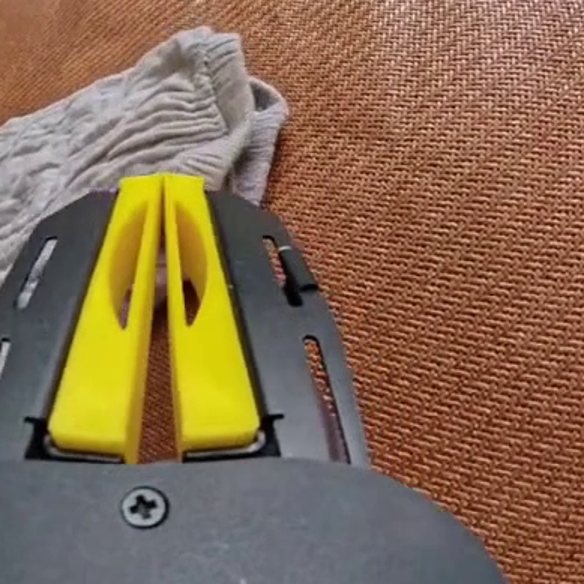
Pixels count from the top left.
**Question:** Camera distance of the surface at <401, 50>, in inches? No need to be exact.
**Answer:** 8 inches.

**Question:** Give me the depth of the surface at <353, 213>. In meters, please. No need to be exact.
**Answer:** 0.19 meters.

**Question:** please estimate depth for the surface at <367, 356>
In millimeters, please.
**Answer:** 181 millimeters.

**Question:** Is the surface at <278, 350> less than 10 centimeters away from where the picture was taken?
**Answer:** Yes.

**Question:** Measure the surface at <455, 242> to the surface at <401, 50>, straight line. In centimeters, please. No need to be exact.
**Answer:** 10 centimeters.

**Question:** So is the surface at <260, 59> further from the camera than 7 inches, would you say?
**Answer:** Yes.

